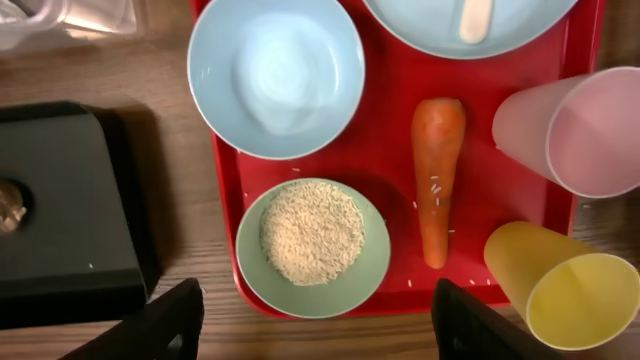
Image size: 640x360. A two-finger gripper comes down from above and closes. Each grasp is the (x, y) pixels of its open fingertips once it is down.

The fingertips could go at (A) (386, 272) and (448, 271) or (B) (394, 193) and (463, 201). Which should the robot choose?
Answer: B

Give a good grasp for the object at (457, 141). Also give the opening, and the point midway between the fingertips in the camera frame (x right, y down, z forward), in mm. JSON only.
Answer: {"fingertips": [[399, 187], [456, 186]], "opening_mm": 49, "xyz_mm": [92, 5, 276]}

